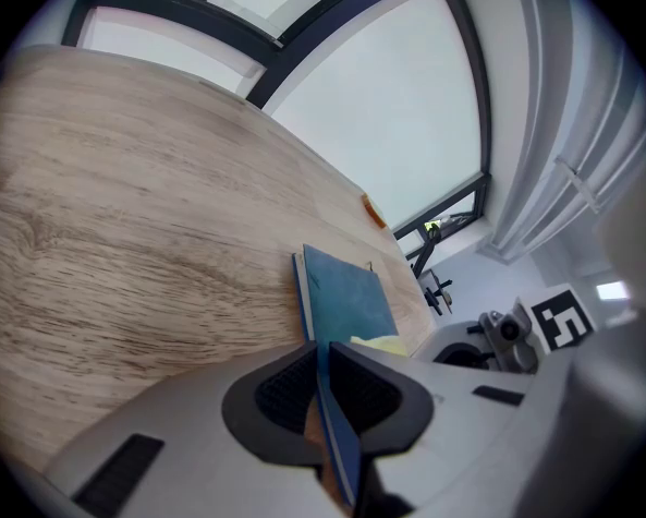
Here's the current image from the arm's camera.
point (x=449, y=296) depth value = 79.3 in
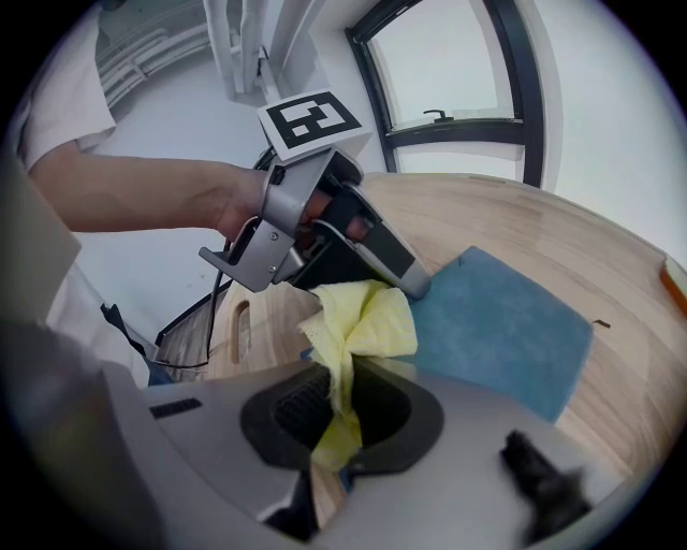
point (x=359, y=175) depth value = 3.6 in
